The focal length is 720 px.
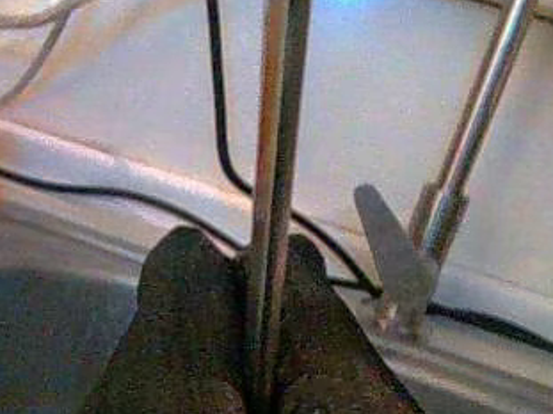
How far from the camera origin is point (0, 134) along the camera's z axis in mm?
473

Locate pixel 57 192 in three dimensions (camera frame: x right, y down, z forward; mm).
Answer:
(-149, -10, 471)

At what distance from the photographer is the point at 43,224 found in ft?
1.345

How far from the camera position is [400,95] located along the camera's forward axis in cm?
45.8

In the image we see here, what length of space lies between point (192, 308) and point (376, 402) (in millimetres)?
20

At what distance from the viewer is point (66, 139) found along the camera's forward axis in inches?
18.97

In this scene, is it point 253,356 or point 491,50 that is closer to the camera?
point 253,356

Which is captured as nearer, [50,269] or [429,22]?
[50,269]

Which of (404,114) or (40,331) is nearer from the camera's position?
(40,331)

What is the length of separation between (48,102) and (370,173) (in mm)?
222

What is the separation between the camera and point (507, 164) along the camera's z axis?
0.465 metres

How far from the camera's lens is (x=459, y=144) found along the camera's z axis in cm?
40.7

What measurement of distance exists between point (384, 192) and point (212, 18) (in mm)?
165

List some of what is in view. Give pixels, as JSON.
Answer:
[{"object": "metal rod", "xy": [287, 25]}]

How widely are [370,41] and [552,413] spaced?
0.775 ft

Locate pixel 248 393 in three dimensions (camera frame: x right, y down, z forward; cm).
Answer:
(-0.3, 1.8, 7.0)

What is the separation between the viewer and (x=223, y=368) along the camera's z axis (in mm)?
67

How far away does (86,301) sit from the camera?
37.9 centimetres
